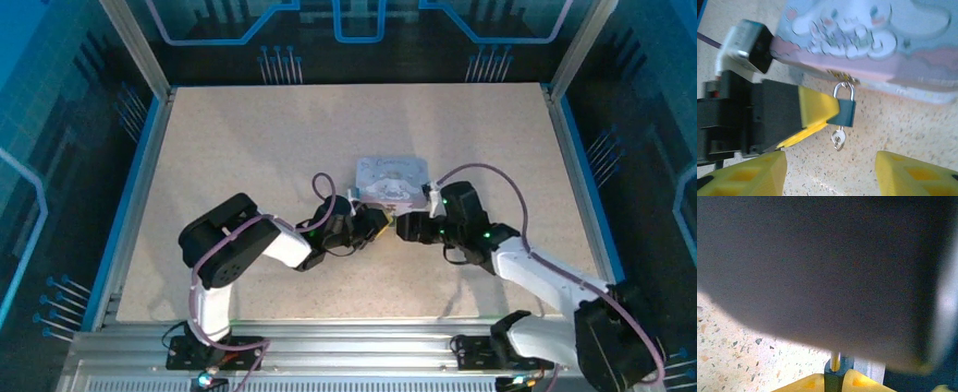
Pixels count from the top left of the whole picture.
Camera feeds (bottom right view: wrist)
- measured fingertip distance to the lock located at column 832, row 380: 1.3 centimetres.
